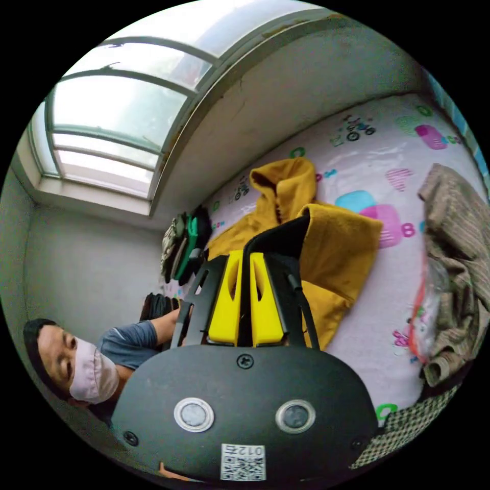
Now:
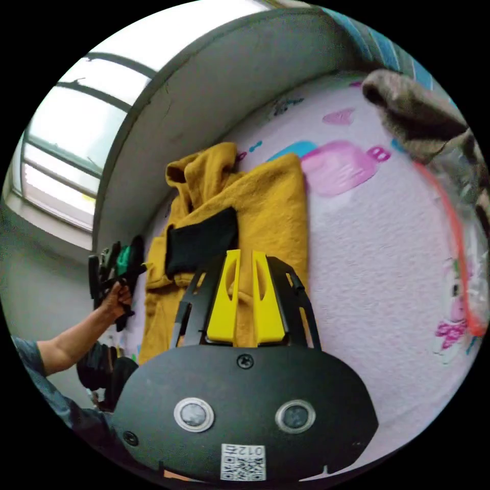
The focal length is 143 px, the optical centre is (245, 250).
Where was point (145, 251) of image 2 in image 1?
[211, 223]
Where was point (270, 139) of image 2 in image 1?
[342, 172]
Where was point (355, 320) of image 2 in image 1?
[359, 308]
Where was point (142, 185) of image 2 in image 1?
[210, 167]
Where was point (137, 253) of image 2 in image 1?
[206, 227]
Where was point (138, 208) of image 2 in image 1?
[203, 184]
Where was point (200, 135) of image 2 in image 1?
[272, 132]
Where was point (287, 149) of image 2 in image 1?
[354, 193]
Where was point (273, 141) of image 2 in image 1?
[345, 177]
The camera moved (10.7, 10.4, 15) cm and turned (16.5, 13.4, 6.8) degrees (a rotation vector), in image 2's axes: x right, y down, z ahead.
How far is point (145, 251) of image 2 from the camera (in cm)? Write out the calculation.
Match in image 1: (211, 223)
Lens distortion: too large to triangulate
Depth by eye ~ 60.8 cm
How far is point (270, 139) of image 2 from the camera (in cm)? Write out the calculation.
Match in image 1: (342, 172)
Lens distortion: too large to triangulate
Depth by eye ~ 25.0 cm
